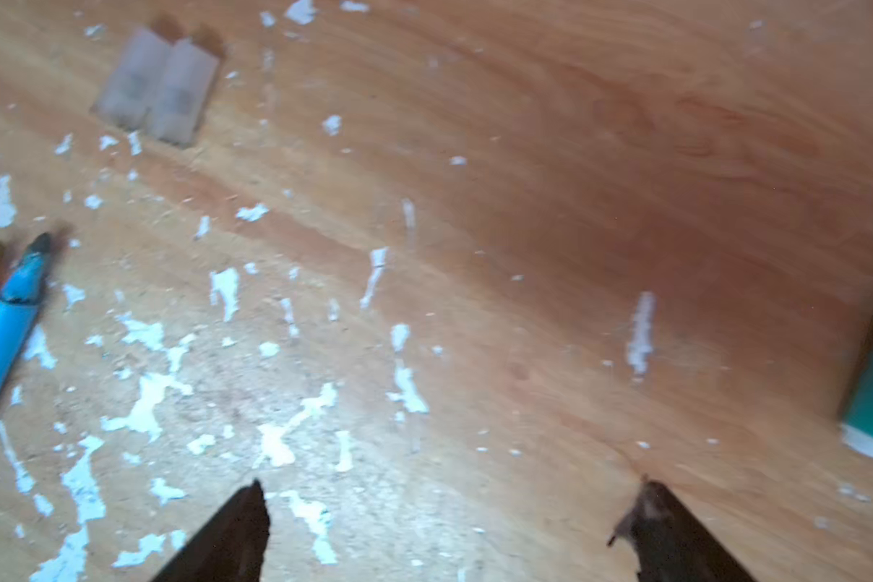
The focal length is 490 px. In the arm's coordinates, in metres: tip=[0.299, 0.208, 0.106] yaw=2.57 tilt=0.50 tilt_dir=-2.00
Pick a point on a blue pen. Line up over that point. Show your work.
Blue pen: pixel (6, 322)
Spot straight below the gripper: (463, 380)
Offset right in the image ≈ -0.172 m
Offset up in the image ≈ 0.021 m
Image right, in the arm's axes = (cos(yaw), sin(yaw)) = (cos(2.57), sin(2.57)) = (-0.841, 0.541)
Image up, in the arm's axes = (-sin(yaw), cos(yaw)) = (-0.541, -0.841)
Move = offset right × image right + offset up × image up = -0.172 × (-0.841, 0.541) + 0.021 × (-0.541, -0.841) = (0.133, -0.111) m
New position = tip + move = (0.299, 0.208) + (0.133, -0.111) = (0.432, 0.097) m
Length of the move = √(0.133² + (-0.111)²) = 0.173 m
Lined up before the move (within 0.02 m)? 0.173 ≥ 0.02, so no
